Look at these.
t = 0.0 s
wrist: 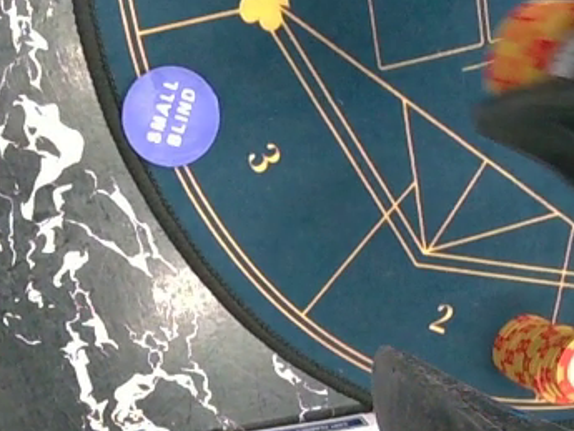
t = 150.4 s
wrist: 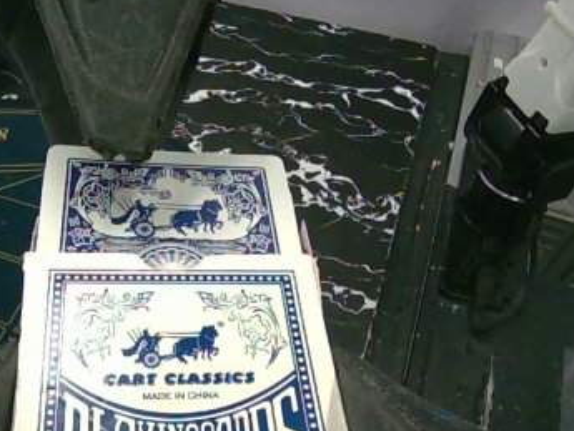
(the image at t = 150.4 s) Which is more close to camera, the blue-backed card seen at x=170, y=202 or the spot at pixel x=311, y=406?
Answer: the spot at pixel x=311, y=406
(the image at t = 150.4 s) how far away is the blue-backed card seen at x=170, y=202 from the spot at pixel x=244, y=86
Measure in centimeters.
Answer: 59.1 cm
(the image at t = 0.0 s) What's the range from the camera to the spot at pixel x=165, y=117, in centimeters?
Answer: 31.8 cm
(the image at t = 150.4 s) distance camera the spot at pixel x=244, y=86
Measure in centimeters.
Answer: 73.7 cm
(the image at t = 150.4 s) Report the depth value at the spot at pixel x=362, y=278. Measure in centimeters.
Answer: 58.9 cm
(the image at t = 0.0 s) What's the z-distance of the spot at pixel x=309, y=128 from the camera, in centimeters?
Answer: 34.8 cm
